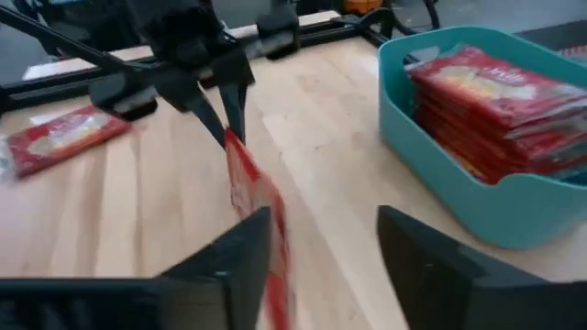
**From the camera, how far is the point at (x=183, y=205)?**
The camera is separated from the point at (x=183, y=205) by 0.353 m.

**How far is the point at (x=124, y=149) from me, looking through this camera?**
The camera is separated from the point at (x=124, y=149) by 0.430 m.

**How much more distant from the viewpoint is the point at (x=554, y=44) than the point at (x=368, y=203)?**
The distance from the camera to the point at (x=554, y=44) exceeds that to the point at (x=368, y=203) by 1.898 m.

